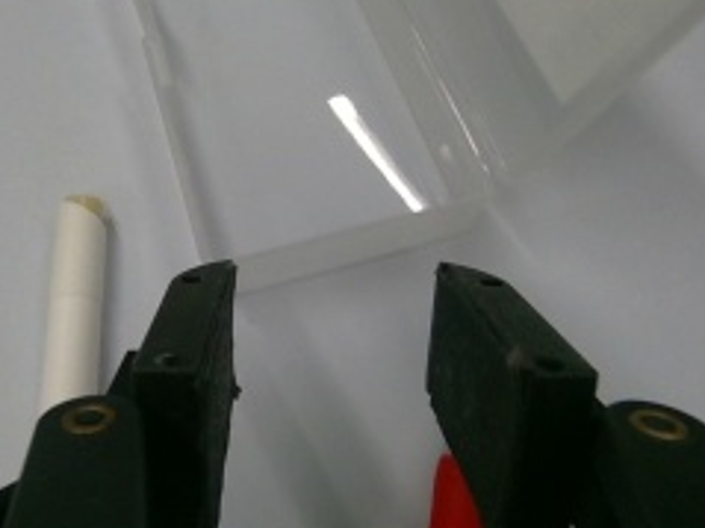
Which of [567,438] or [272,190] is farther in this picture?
[272,190]

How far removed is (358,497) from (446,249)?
0.065 m

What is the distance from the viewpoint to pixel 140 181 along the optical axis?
167 mm

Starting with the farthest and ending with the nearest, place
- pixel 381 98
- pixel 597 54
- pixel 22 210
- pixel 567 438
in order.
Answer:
1. pixel 381 98
2. pixel 22 210
3. pixel 597 54
4. pixel 567 438

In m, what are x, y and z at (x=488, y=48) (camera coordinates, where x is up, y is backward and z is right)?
(0.053, -0.164, 0.033)

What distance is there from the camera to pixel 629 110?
19.0 centimetres

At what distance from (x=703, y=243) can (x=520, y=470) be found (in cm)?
12.7

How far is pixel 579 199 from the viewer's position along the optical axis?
0.576 ft

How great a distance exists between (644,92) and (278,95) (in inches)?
4.09

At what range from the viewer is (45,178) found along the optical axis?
0.540ft

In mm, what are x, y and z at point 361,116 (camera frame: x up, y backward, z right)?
(41, -181, 2)

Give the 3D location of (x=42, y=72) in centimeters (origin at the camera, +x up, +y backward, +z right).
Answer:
(5.7, -18.0, -9.2)

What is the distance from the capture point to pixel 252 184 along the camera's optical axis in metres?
0.169

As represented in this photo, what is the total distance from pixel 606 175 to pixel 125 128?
0.131 meters

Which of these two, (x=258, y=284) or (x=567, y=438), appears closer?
(x=567, y=438)

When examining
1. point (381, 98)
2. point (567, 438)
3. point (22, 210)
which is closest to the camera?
point (567, 438)

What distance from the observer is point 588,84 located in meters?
0.139

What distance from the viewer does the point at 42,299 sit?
0.150 m

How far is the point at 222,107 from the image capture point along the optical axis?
0.587 feet

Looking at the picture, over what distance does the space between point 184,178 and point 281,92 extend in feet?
0.127

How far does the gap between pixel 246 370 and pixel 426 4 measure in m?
0.125

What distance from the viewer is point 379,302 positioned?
158 millimetres

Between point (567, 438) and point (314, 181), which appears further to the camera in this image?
point (314, 181)
